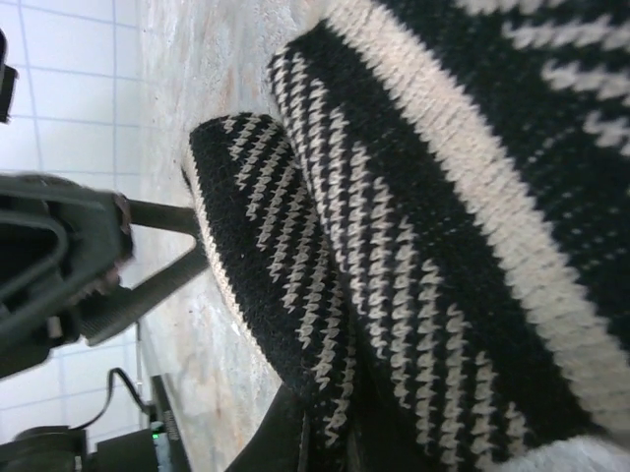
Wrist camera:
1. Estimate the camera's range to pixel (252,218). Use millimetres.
Looks like 79 mm.
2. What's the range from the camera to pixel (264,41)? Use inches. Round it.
It's roughly 6 in from the lens.
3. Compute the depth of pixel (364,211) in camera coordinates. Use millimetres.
65 mm, roughly.
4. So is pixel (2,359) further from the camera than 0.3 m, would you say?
No
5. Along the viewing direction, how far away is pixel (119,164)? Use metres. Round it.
0.57 m.
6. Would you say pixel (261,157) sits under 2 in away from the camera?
No
